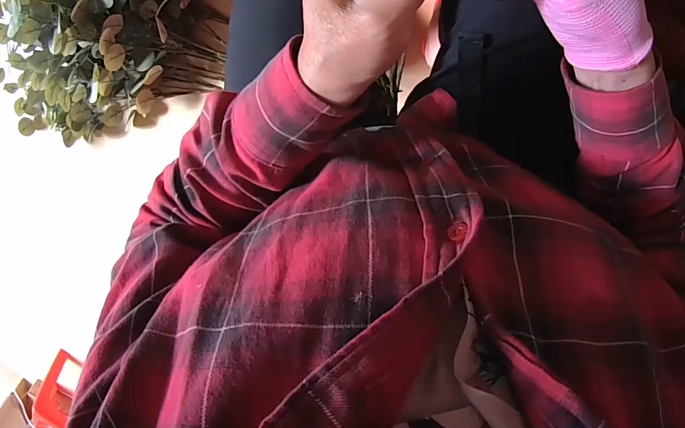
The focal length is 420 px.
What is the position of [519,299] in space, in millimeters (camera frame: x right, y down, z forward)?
(83, 43, 185)

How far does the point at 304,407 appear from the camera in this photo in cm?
13.1

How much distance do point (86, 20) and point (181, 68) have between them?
0.23 meters

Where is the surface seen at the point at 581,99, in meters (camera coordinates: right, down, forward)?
(0.151, -0.070, 0.225)

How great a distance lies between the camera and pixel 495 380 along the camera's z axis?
162 millimetres

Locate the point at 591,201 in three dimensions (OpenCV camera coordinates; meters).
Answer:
(0.196, -0.005, 0.288)

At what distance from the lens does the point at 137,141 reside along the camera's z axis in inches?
33.05

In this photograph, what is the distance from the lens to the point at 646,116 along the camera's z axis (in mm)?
201

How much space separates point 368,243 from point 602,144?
179mm

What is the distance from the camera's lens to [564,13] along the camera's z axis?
0.537 ft

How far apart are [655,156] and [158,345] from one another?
1.060 ft

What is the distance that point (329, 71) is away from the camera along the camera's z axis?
0.20 metres

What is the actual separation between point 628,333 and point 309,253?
163 mm

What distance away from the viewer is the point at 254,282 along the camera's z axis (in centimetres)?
19.2

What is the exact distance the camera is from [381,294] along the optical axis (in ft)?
0.59

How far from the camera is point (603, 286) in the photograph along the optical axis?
0.587 ft
